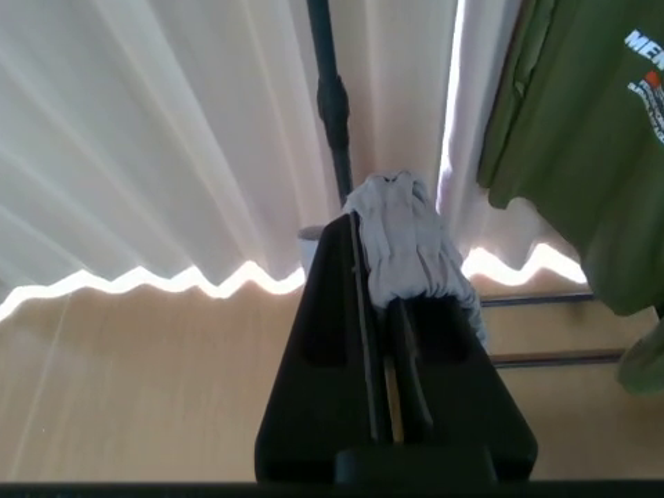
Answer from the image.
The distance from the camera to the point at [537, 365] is 114 centimeters.
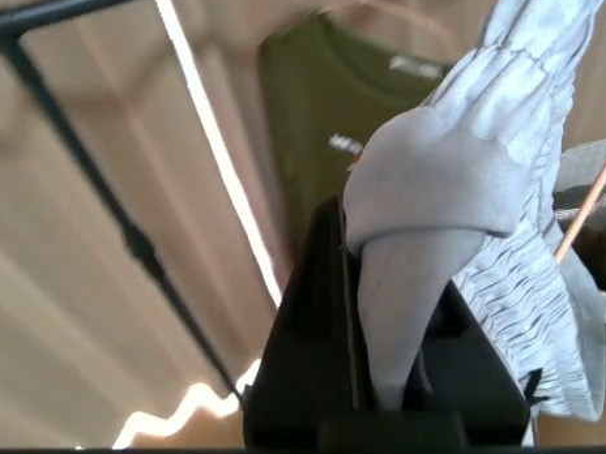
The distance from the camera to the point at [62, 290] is 81 centimeters.
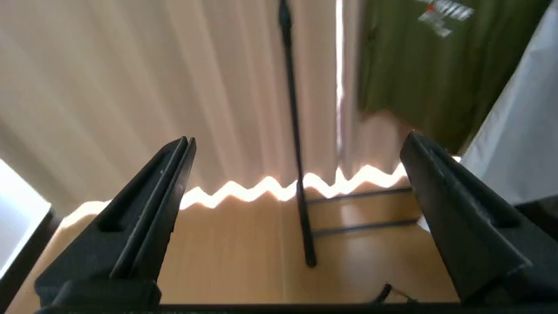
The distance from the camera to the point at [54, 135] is 113 centimeters.
